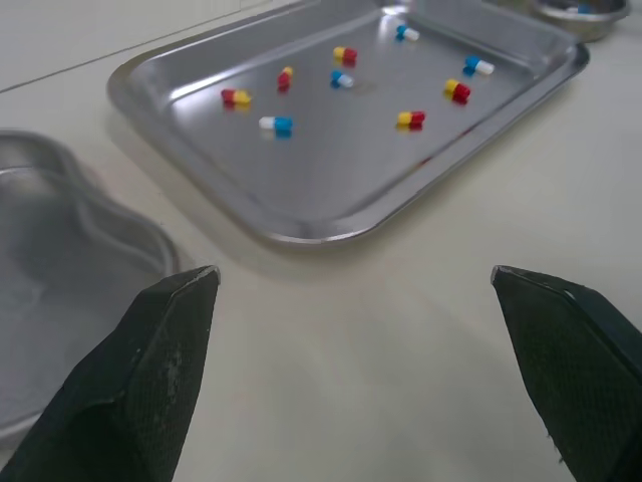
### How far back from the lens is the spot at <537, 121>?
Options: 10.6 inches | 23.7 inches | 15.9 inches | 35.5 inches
10.6 inches

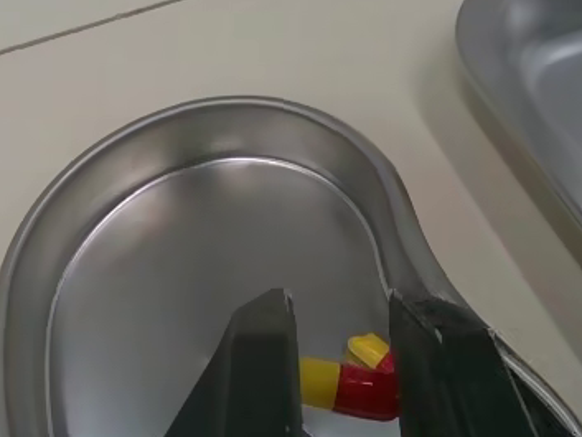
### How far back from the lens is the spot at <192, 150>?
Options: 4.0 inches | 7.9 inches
7.9 inches

